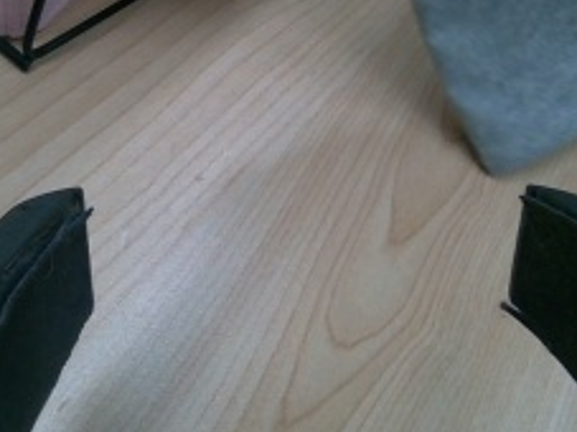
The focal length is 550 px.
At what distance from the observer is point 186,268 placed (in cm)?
16.7

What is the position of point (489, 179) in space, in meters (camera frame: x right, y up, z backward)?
(0.077, 0.015, -0.220)

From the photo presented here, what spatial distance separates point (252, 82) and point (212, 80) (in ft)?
0.053

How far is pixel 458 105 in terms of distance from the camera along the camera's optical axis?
0.210m

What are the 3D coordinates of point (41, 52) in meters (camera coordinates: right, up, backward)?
(-0.088, 0.058, -0.187)

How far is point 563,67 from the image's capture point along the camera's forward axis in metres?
0.212

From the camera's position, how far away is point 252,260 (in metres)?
0.175

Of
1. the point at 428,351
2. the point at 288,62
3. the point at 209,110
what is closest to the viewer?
the point at 428,351

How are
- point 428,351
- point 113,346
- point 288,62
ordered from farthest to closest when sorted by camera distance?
1. point 288,62
2. point 428,351
3. point 113,346

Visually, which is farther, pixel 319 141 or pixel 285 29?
pixel 285 29

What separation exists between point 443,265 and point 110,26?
5.97 inches

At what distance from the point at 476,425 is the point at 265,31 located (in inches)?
6.42

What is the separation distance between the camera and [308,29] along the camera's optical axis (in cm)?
23.6

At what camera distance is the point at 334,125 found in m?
0.212

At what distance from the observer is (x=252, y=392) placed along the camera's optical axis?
155 mm

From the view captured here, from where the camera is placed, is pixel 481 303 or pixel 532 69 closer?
pixel 481 303

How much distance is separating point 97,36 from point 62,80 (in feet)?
0.085

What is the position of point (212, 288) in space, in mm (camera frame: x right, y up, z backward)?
(-23, -22, -166)

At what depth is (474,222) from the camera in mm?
207

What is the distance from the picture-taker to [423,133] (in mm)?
223

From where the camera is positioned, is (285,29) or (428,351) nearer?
(428,351)

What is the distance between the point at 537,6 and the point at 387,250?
0.336 ft
